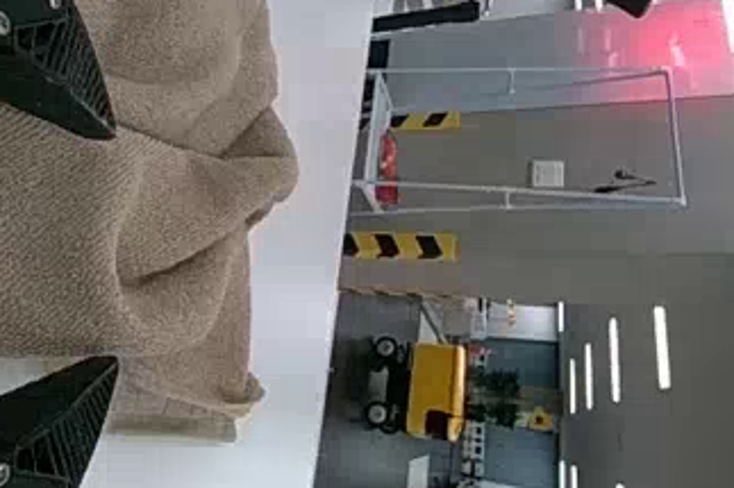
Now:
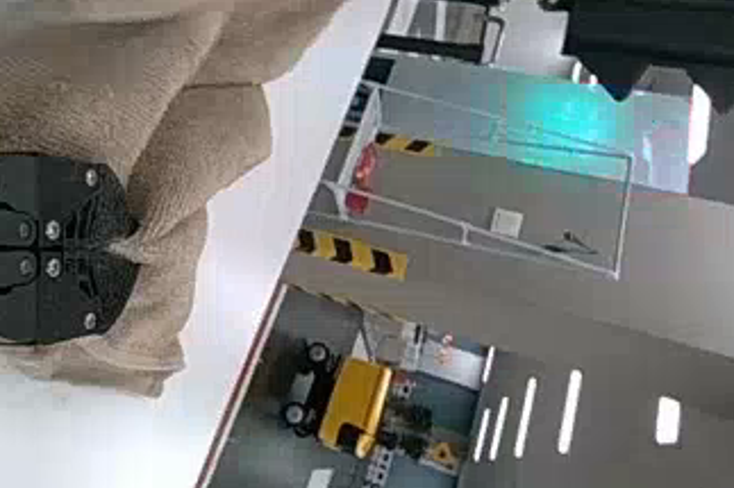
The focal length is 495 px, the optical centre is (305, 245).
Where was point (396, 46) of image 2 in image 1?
[388, 27]
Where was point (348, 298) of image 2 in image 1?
[404, 290]
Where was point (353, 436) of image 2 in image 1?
[441, 422]
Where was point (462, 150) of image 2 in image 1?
[482, 112]
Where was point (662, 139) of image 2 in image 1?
[696, 43]
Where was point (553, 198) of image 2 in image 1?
[591, 137]
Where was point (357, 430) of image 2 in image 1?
[444, 414]
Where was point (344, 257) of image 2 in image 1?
[389, 251]
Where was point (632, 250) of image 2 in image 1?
[693, 169]
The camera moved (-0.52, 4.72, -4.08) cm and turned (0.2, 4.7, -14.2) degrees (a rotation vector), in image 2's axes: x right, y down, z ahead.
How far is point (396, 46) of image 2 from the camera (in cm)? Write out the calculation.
Match in image 1: (388, 27)
Lens distortion: small
Corrected for the turn = (388, 27) rotated by (-0.2, -4.7, 14.2) degrees = (397, 54)
Parallax in y = 54 − 46 = 8 px, too small to triangulate
Estimated depth ≈ 214.6 cm
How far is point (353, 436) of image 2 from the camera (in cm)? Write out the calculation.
Match in image 1: (441, 422)
Lens distortion: small
Corrected for the turn = (441, 422) rotated by (-0.2, -4.7, 14.2) degrees = (352, 444)
Parallax in y = 444 − 436 = 8 px, too small to triangulate
Estimated depth ≈ 385.6 cm
